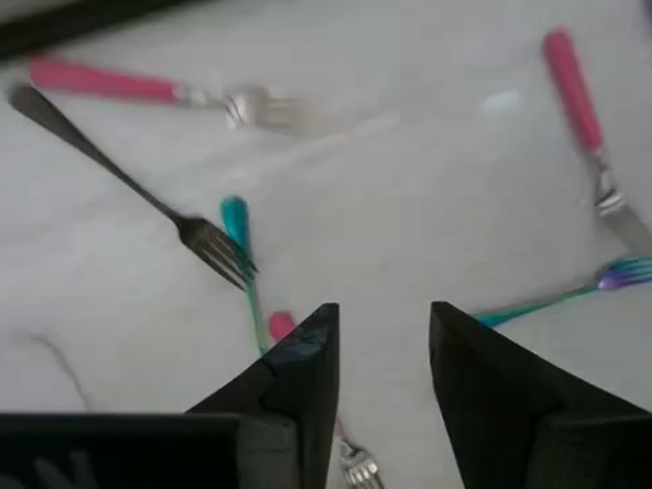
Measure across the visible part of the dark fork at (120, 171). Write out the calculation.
True size ≈ 20.5 cm
Edge pixels: (15, 86), (251, 277)
Size in the image = √((251 − 15)² + (277 − 86)²) = 304 px
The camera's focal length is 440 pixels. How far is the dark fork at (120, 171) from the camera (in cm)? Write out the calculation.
Distance = focal length × true size ÷ size in the image = 440 × 20.5 ÷ 304 = 29.7 cm
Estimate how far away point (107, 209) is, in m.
0.314
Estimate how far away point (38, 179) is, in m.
0.306
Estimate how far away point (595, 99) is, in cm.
35.1
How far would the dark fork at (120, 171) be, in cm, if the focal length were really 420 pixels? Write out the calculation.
Distance = focal length × true size ÷ size in the image = 420 × 20.5 ÷ 304 = 28.3 cm
